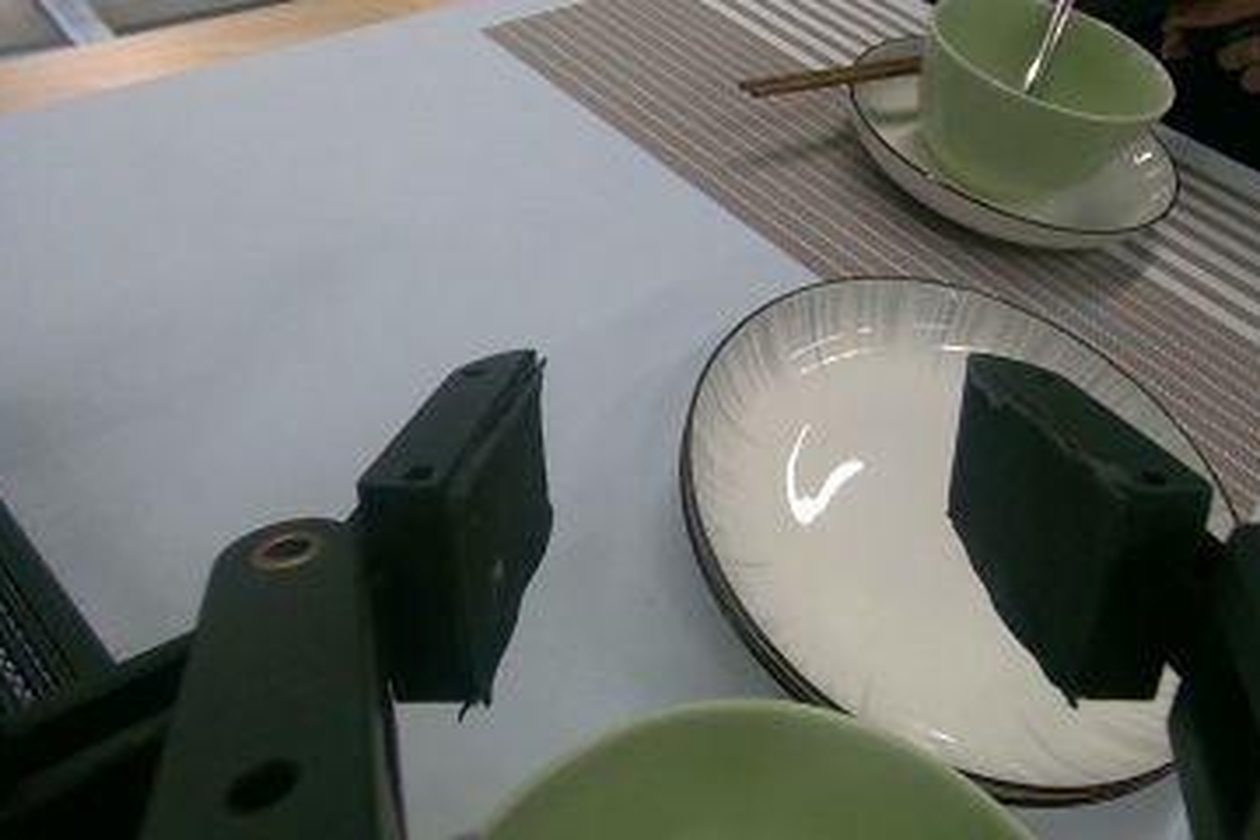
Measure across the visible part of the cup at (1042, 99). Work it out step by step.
Physical size ≈ 11.7 cm
Opposite edges: (922, 99), (1170, 99)
Size in pixels = 1170 - 922 = 248 px
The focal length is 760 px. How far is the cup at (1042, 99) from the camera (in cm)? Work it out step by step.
Distance from the camera = focal length × physical size / size in pixels = 760 × 11.7 / 248 = 35.9 cm
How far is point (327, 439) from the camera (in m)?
0.252
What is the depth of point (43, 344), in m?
0.256
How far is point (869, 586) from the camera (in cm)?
24.0
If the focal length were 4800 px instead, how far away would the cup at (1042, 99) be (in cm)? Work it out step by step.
Distance from the camera = focal length × physical size / size in pixels = 4800 × 11.7 / 248 = 226.5 cm
